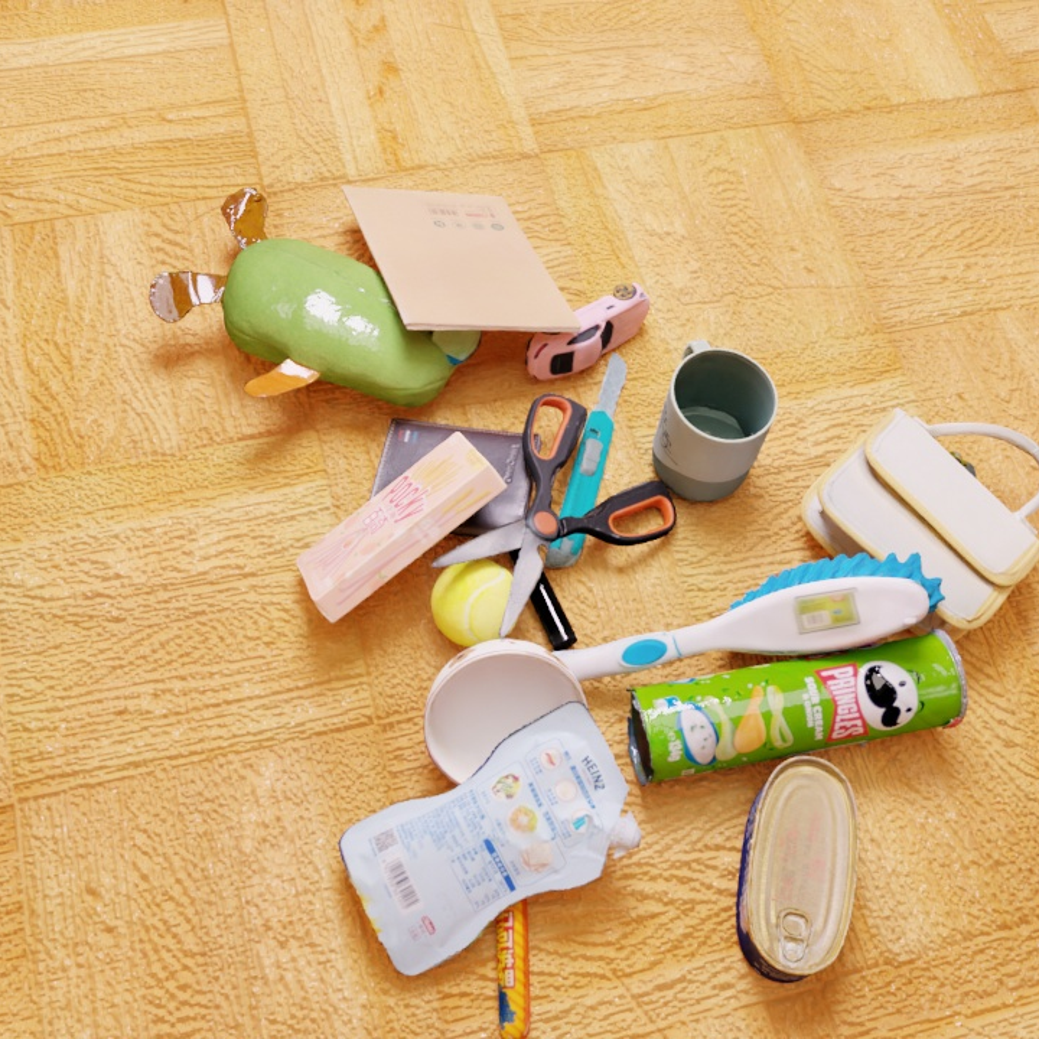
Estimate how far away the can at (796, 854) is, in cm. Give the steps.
Edge pixels: (809, 755), (787, 982)
True size ≈ 15.6 cm
Apparent size = √((809 − 787)² + (982 − 755)²) = 228 px
Focal length ≈ 1320 px
Distance = focal length × true size / apparent size = 1320 × 15.6 / 228 = 90.3 cm
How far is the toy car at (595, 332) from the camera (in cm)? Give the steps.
Edge pixels: (528, 371), (649, 299)
True size ≈ 11.6 cm
Apparent size = √((649 − 528)² + (371 − 299)²) = 141 px
Distance = focal length × true size / apparent size = 1320 × 11.6 / 141 = 108.6 cm
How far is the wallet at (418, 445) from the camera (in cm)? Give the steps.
Edge pixels: (372, 486), (529, 485)
True size ≈ 12.1 cm
Apparent size = √((529 − 372)² + (486 − 485)²) = 157 px
Distance = focal length × true size / apparent size = 1320 × 12.1 / 157 = 101.7 cm
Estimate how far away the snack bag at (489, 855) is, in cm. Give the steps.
Edge pixels: (362, 909), (619, 768)
True size ≈ 19.4 cm
Apparent size = √((619 − 362)² + (909 − 768)²) = 293 px
Distance = focal length × true size / apparent size = 1320 × 19.4 / 293 = 87.4 cm
